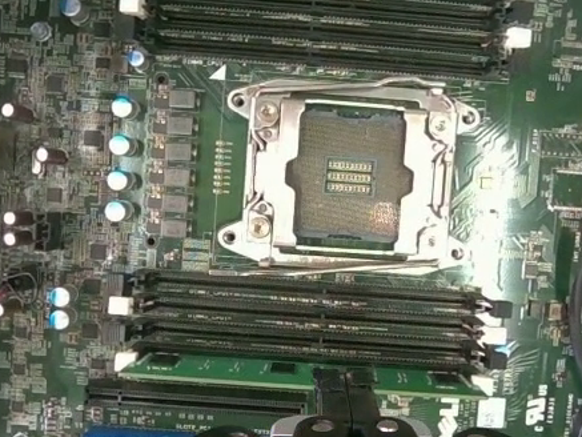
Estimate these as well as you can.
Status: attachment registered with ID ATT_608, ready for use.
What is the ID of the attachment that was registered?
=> The ID is ATT_608.
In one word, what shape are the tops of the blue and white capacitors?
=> Round
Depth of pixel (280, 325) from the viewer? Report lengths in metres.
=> 0.217 m
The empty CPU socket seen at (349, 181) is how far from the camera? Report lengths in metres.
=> 0.213 m
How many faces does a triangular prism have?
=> A triangular prism has five faces.
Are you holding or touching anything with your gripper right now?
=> The gripper is at the bottom edge of the view, in front of a green memory module, but I can't tell whether it's touching it.
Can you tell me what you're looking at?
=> I'm looking down at a green computer motherboard with a CPU socket in a metal frame, black memory slots above and below it, and many small components on the left.
